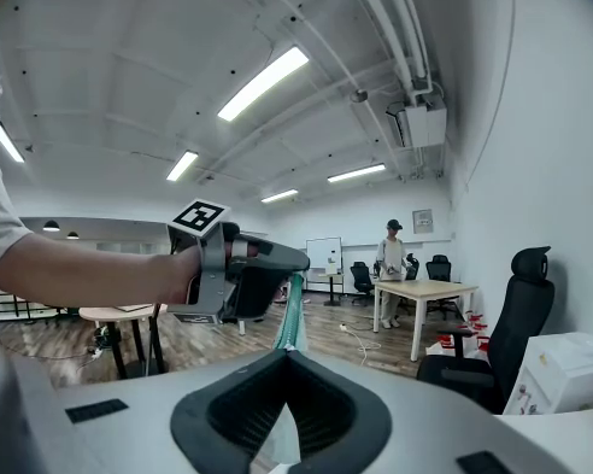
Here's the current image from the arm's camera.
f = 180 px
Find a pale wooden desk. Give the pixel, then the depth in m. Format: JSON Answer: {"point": [436, 296], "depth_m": 1.63}
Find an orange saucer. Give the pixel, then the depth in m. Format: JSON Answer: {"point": null, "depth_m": null}
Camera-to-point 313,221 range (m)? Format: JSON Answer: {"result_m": 5.87}
